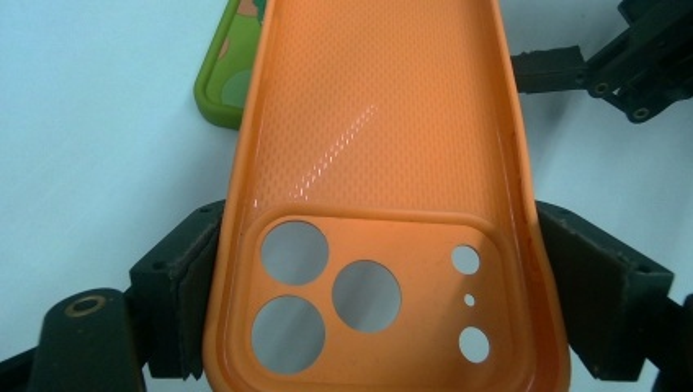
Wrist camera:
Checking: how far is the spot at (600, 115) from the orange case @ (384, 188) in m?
The 3D distance between the spot at (600, 115) and the orange case @ (384, 188) comes to 0.188 metres.

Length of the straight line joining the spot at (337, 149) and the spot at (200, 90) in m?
The real-world distance between the spot at (337, 149) and the spot at (200, 90) is approximately 0.115 metres.

